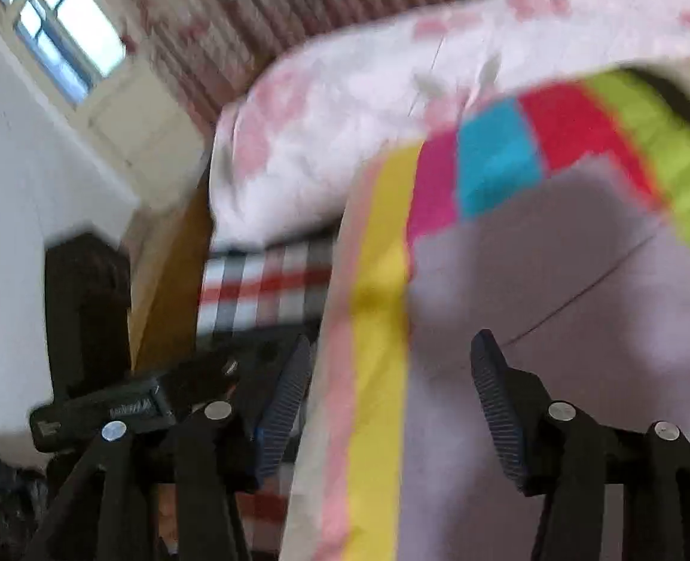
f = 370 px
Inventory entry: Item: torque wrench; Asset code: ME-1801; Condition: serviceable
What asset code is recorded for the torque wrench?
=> The asset code recorded for the torque wrench is ME-1801.
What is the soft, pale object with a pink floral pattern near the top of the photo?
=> It appears to be a pillow or a similar piece of bedding.
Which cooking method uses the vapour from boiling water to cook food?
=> Steaming
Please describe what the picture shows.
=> The picture shows a slightly blurred indoor view of bedding and a plain mauve cloth on a multicoloured striped fabric, with black gripper fingers in the foreground and a window in the upper-left corner.
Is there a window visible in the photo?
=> Yes, there is.
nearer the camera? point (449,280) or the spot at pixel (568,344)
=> The spot at pixel (568,344)
